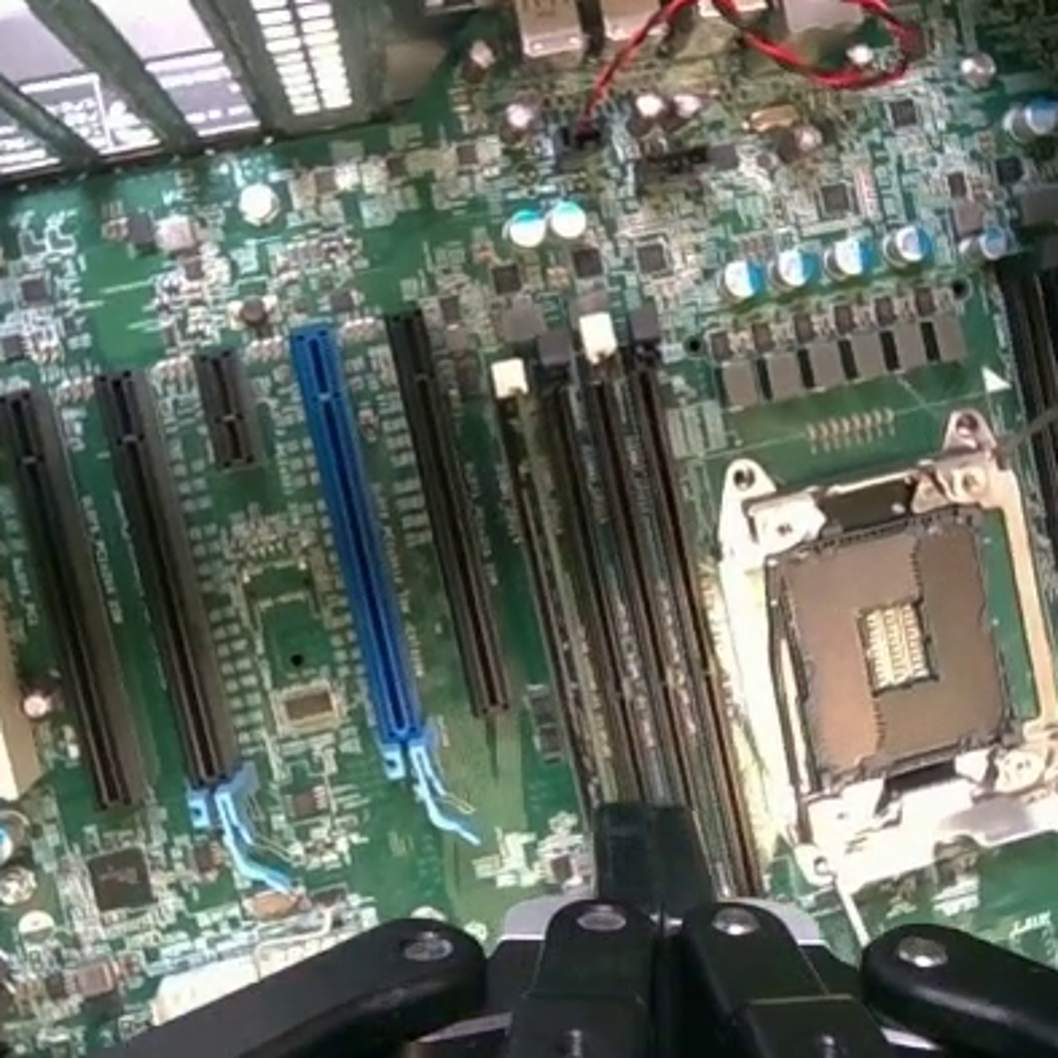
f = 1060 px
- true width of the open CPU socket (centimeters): 7.9
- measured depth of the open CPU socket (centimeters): 25.1
